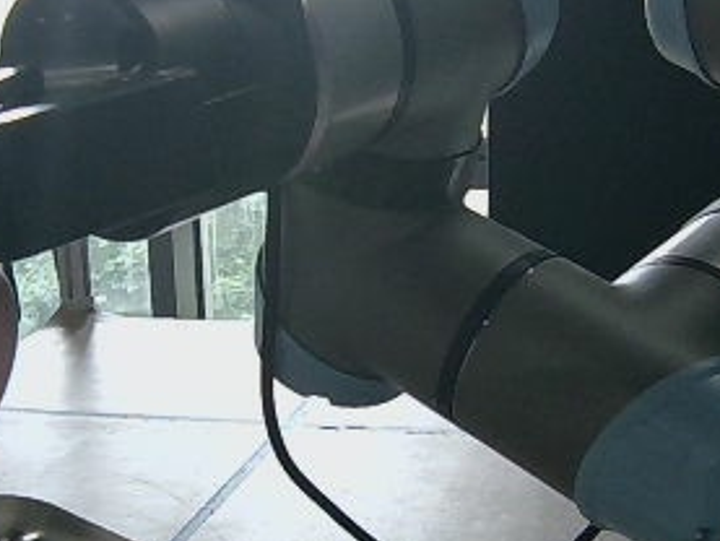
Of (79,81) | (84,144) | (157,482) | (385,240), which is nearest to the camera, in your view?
(84,144)

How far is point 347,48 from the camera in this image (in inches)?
13.03

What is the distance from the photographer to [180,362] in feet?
4.227

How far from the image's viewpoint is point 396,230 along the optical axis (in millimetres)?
380

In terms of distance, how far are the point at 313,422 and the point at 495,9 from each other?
2.399 ft

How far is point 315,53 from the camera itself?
0.320 m

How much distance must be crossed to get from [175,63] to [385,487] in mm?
646

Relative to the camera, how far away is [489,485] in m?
0.903

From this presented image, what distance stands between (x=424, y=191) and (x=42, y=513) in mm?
464

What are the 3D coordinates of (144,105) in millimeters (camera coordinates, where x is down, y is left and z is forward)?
(-38, 50, 281)

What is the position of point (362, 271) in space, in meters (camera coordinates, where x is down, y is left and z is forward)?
(0.001, -0.001, 0.380)

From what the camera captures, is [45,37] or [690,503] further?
[690,503]

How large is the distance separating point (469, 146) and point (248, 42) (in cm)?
10.3

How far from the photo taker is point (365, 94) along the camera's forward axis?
33.9 centimetres

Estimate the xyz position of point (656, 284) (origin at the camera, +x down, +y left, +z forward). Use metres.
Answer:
(0.005, -0.091, 0.373)

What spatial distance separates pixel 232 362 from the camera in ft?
4.207

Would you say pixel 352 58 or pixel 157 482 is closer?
pixel 352 58

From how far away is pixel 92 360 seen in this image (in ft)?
4.301

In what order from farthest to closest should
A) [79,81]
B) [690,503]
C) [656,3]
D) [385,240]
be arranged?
1. [656,3]
2. [385,240]
3. [690,503]
4. [79,81]

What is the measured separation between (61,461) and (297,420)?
21.7 cm

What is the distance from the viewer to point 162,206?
0.937ft

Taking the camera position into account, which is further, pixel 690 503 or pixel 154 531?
pixel 154 531

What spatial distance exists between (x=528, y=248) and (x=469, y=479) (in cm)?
56.4
